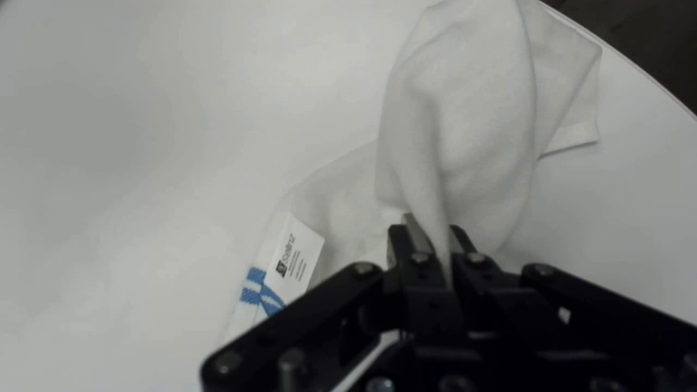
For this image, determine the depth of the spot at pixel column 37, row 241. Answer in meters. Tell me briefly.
Looking through the camera, the spot at pixel column 37, row 241 is about 0.294 meters away.

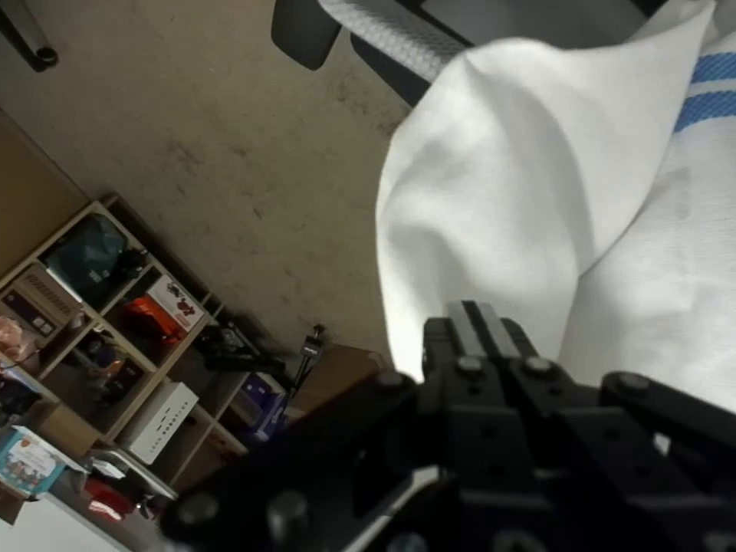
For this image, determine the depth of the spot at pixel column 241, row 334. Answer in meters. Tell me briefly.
Looking through the camera, the spot at pixel column 241, row 334 is about 2.670 meters away.

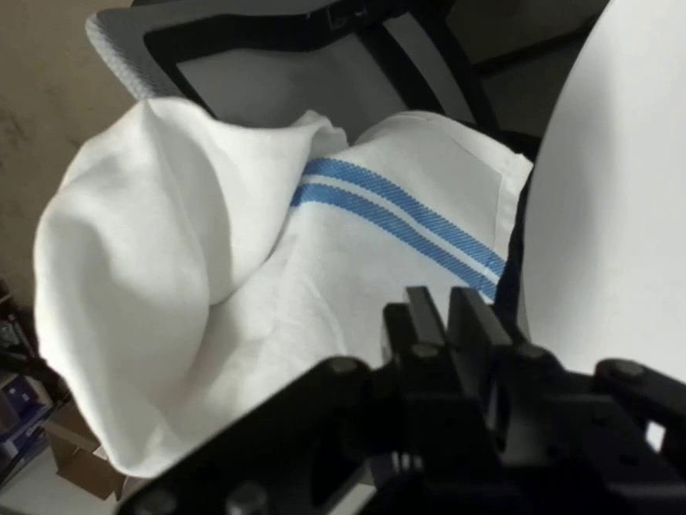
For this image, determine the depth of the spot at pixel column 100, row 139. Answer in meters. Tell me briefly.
Looking through the camera, the spot at pixel column 100, row 139 is about 0.251 meters away.

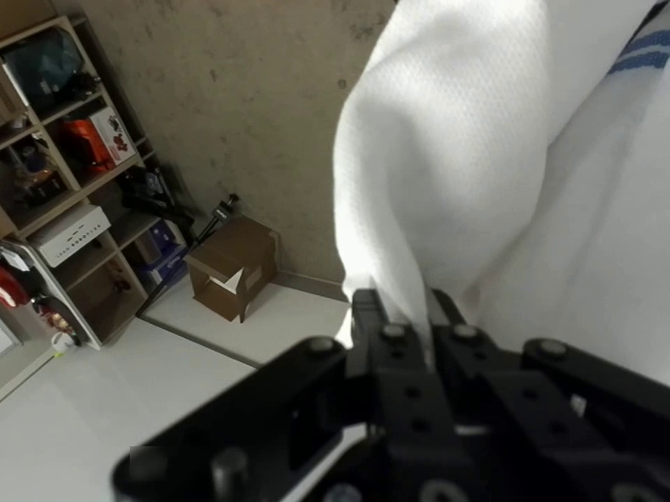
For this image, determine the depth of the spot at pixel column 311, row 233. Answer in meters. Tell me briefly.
Looking through the camera, the spot at pixel column 311, row 233 is about 2.197 meters away.

